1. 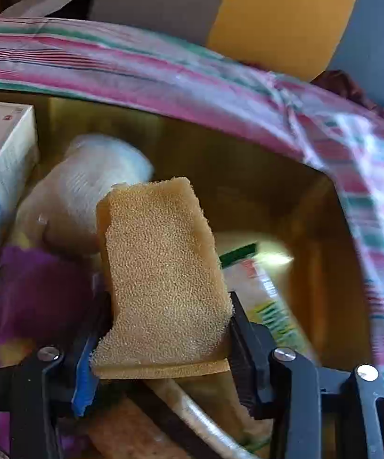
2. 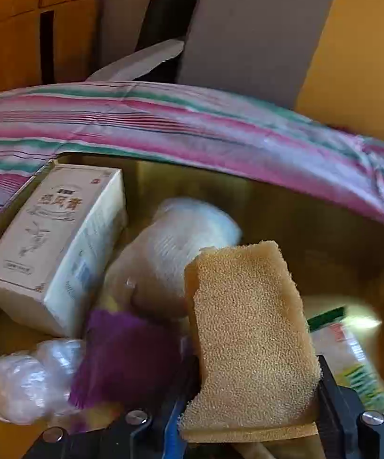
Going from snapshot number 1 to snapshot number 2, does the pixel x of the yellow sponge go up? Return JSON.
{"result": "yes"}
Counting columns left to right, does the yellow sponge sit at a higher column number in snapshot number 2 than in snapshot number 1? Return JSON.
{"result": "yes"}
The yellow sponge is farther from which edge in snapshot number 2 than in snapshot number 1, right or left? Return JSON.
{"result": "left"}
